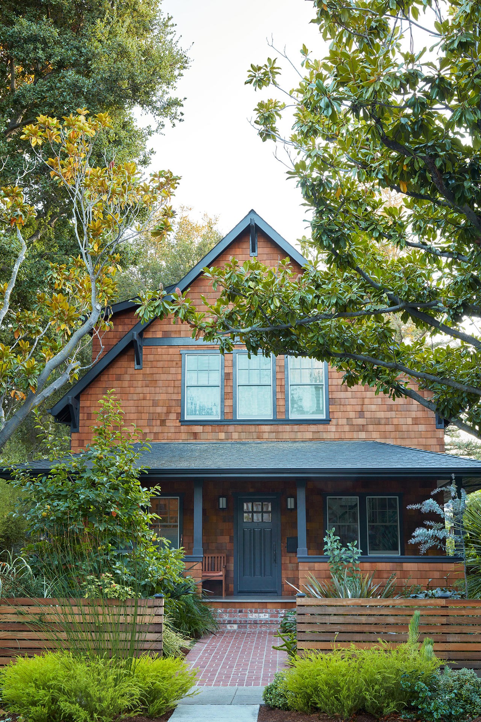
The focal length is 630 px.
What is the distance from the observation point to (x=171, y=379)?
46.2 ft

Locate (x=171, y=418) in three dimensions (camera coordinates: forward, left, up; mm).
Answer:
(13977, 1538, -1278)

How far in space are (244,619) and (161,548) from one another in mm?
2189

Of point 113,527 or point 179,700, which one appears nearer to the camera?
point 179,700

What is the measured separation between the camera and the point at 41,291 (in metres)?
17.7

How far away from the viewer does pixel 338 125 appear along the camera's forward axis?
7.35 meters

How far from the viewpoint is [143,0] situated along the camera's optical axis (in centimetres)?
1934

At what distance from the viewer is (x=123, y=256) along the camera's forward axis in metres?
18.4

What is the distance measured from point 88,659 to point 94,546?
3.16 m

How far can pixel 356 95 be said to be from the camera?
220 inches

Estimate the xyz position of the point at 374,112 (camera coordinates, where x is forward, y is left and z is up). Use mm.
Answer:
(5703, -1222, 2258)

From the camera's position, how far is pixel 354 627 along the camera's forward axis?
686cm

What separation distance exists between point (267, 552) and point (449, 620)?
6885 mm

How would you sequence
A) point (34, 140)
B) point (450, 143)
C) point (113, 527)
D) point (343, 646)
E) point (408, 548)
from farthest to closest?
point (408, 548) > point (34, 140) > point (113, 527) > point (343, 646) > point (450, 143)

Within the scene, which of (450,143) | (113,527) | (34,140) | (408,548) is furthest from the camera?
(408,548)

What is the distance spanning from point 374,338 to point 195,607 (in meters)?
5.42

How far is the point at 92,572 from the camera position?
26.6 ft

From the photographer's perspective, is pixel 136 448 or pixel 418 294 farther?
pixel 136 448

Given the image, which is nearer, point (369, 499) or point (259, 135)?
point (259, 135)

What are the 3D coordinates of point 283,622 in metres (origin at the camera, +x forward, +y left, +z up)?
(8.53, -0.58, -3.55)

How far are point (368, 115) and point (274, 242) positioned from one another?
28.3 feet

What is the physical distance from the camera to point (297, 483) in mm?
12234

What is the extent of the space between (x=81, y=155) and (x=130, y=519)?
20.8ft
